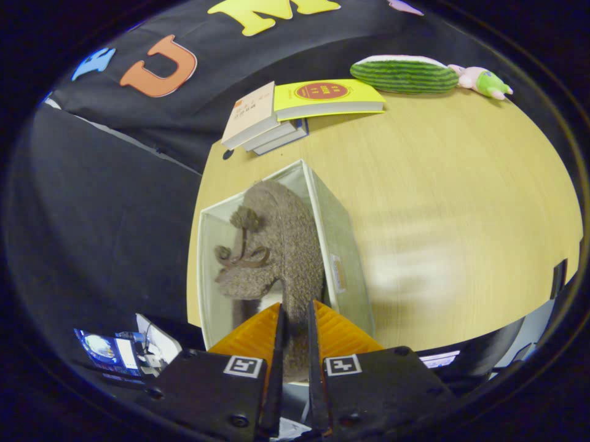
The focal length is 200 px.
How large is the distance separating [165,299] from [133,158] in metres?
0.893

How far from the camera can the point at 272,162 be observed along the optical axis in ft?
1.727

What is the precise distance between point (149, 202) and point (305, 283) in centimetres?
101.5

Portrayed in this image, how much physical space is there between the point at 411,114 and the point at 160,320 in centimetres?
150.8

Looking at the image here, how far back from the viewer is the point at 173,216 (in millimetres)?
945

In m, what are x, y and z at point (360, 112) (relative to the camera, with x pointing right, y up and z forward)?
(0.155, 0.299, 0.398)

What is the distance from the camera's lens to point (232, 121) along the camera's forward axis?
20.19 inches

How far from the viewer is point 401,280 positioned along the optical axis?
28.0 cm

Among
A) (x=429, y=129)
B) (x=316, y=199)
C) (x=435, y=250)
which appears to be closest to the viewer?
(x=316, y=199)

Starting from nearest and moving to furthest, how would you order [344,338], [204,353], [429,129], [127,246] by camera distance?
1. [204,353]
2. [344,338]
3. [429,129]
4. [127,246]

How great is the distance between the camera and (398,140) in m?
0.356

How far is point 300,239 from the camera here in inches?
6.82

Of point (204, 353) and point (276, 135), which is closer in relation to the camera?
point (204, 353)

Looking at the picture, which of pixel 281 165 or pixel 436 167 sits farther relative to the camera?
pixel 281 165

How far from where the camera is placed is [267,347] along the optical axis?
0.082m

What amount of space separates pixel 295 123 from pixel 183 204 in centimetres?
82.4

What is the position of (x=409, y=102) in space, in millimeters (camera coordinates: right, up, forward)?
(288, 351, 364)

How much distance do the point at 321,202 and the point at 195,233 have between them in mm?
555

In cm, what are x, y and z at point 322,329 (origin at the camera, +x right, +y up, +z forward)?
(1.6, -7.1, 9.8)

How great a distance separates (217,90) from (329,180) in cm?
63.2

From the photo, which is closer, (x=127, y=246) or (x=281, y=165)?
(x=281, y=165)

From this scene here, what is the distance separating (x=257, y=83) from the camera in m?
0.575

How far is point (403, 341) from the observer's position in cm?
23.5
